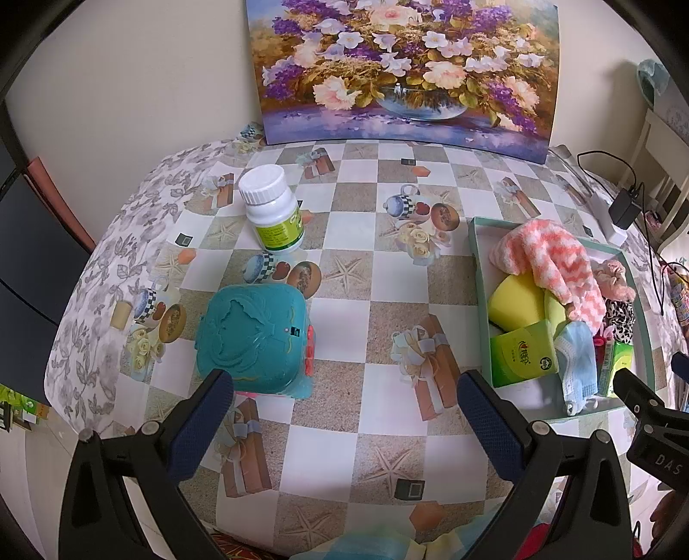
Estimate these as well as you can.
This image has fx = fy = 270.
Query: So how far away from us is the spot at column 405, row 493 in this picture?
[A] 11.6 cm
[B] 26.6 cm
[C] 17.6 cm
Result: [C] 17.6 cm
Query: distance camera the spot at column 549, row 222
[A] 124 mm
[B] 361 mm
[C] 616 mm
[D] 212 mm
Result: [D] 212 mm
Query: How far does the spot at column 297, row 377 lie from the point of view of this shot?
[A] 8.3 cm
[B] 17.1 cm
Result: [B] 17.1 cm
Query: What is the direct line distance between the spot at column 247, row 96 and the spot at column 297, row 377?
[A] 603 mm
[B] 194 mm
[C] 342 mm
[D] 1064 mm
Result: [A] 603 mm
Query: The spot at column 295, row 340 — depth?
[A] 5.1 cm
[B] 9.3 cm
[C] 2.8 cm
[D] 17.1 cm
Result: [D] 17.1 cm
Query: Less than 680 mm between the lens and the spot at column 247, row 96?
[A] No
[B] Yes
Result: [B] Yes
